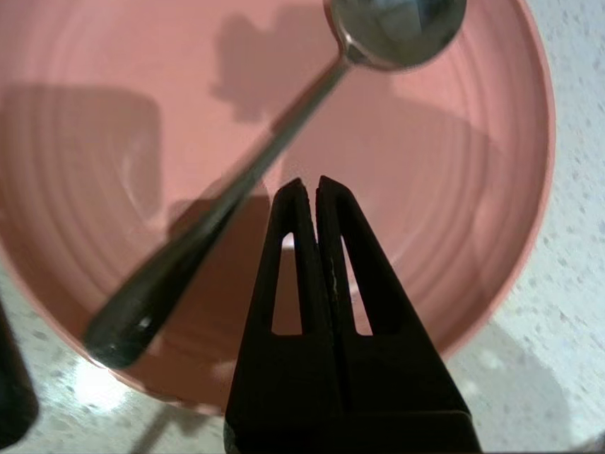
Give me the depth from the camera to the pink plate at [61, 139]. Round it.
around 15 centimeters
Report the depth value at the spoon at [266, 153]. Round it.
around 17 centimeters
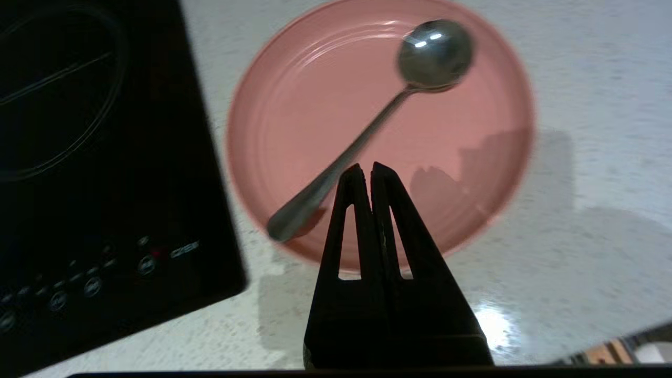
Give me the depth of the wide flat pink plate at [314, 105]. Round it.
around 25 centimeters
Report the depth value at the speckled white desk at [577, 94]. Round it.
around 22 centimeters
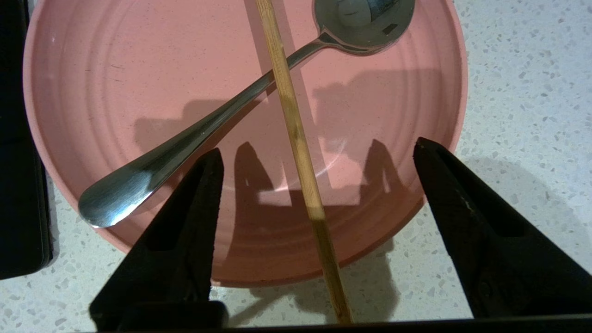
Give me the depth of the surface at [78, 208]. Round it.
around 12 centimeters
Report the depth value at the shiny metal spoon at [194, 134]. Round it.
around 14 centimeters
